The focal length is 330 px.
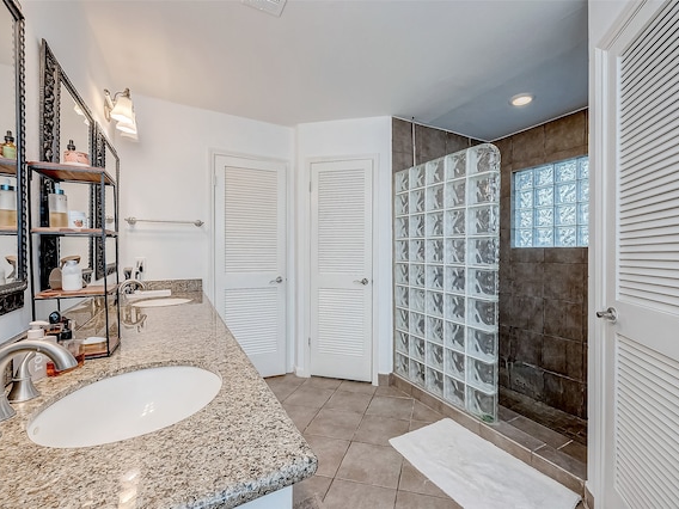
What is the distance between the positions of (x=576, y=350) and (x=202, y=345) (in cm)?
276

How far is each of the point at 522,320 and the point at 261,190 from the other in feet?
8.72

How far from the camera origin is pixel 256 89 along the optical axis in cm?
233

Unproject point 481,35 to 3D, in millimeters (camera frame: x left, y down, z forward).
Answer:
(-744, -1150, 1694)

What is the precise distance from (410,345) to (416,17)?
214cm

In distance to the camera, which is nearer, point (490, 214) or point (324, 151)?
point (490, 214)

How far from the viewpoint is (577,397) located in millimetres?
2474

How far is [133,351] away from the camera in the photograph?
3.40 feet

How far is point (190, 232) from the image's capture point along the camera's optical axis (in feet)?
8.81

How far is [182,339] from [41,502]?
30.1 inches

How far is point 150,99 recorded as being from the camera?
8.27 feet

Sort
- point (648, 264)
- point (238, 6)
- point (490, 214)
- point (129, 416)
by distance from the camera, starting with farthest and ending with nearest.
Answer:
point (490, 214), point (238, 6), point (648, 264), point (129, 416)

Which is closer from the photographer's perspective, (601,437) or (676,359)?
(676,359)

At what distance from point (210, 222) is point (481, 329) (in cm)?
218

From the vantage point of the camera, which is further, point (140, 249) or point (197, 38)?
point (140, 249)

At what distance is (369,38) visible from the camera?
1.76 metres

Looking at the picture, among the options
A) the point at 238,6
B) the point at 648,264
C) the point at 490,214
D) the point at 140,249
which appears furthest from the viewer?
the point at 140,249

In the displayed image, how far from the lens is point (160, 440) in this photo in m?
0.56

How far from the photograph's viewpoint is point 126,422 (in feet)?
2.75

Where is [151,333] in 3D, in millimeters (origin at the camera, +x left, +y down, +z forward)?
(697, 295, 1250)

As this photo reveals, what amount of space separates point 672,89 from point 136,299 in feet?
9.19

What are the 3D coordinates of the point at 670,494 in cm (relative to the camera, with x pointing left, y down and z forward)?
(-94, 68, 90)

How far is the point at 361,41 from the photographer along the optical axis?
1.78m
